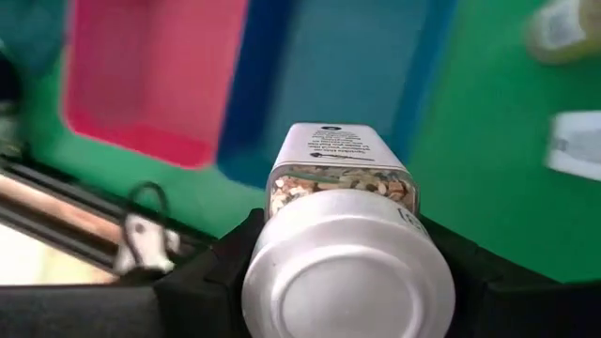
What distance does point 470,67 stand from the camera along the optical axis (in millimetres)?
240

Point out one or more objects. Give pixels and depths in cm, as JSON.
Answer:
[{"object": "white-topped jar", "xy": [343, 245], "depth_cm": 5.8}]

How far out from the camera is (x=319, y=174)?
3.31 inches

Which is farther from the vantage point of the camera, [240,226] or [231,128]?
[231,128]

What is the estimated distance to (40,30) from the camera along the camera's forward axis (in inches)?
11.26

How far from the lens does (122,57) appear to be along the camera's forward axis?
26.6 cm

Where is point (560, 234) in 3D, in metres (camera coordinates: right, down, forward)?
(0.216, 0.052, 0.253)

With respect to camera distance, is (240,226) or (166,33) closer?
(240,226)

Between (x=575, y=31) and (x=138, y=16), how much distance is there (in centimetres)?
32.1

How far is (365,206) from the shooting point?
0.211 ft

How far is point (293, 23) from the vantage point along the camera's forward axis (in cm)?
25.3

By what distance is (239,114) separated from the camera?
0.788ft

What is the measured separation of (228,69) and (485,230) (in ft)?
0.867

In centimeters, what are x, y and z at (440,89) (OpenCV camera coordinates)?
(11.2, -6.7, 24.6)

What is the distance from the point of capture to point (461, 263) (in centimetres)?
6.7

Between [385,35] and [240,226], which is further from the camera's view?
[385,35]

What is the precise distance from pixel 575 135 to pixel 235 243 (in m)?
0.237
